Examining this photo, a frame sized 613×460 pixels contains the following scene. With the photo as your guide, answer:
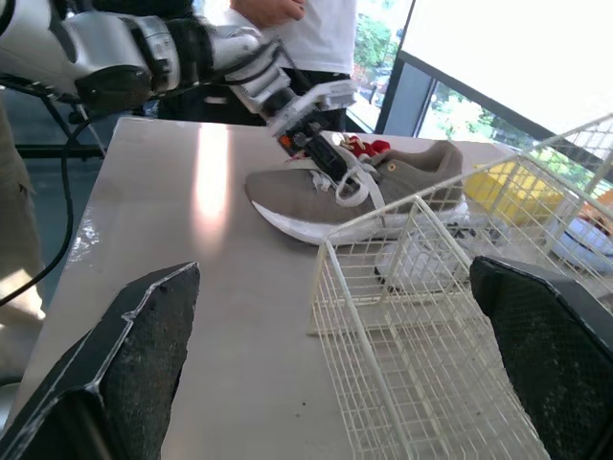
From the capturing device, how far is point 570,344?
0.217 ft

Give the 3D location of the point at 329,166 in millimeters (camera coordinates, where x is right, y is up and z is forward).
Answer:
(24, 69, 403)

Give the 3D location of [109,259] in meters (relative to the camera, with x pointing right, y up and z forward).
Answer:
(-0.194, -0.028, 0.367)

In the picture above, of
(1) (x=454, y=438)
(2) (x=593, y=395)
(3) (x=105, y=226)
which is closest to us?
(2) (x=593, y=395)

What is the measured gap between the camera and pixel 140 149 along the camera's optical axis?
1.777 ft

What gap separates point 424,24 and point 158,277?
1.357 m

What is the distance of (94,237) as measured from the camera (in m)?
0.388

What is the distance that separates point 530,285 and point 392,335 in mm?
278

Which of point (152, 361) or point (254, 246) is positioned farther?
point (254, 246)

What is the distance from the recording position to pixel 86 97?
1.006 ft

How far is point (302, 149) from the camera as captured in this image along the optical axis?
16.16 inches

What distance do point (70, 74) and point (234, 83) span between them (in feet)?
0.488

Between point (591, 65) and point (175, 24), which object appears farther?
point (591, 65)

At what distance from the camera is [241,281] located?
1.210 ft

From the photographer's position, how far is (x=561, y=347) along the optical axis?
0.068 m

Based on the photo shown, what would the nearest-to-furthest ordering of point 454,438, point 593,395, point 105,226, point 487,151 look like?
point 593,395, point 454,438, point 105,226, point 487,151

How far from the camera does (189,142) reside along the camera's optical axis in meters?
0.582

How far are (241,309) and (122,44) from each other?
0.244 m

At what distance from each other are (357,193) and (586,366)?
330 mm

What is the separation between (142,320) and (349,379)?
0.263 m

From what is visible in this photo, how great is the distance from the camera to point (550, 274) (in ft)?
0.258

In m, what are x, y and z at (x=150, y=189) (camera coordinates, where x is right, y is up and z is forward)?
(-0.195, 0.052, 0.468)

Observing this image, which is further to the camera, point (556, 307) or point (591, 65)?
point (591, 65)
